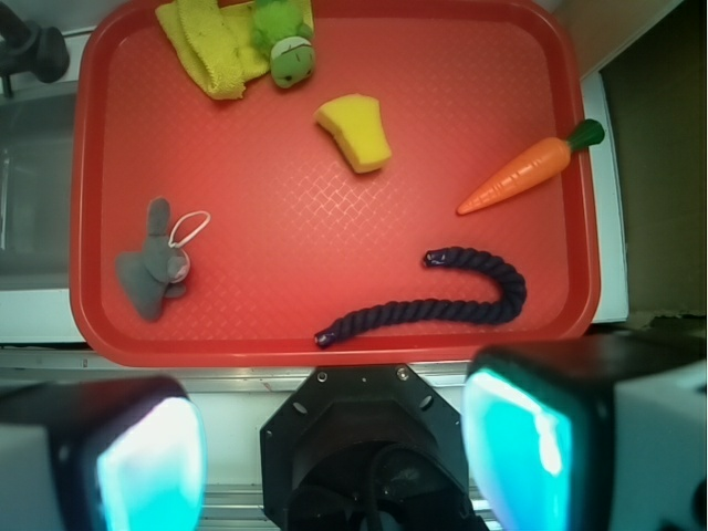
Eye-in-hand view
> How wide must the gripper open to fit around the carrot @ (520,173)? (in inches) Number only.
1.1
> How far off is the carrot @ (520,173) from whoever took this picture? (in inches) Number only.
11.4
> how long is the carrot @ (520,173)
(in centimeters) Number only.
13.9
